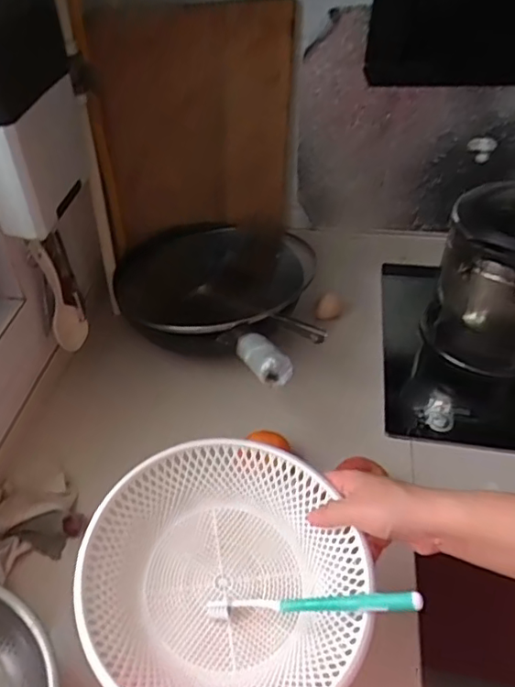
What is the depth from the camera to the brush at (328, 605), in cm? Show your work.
Opposite edges: (205, 610), (424, 601)
True size across the line of sight ≈ 18.8 cm
Size in the image = √((424 − 205)² + (610 − 601)²) = 219 px
Focal length ≈ 560 px
Depth = focal length × true size ÷ size in the image = 560 × 18.8 ÷ 219 = 48.1 cm
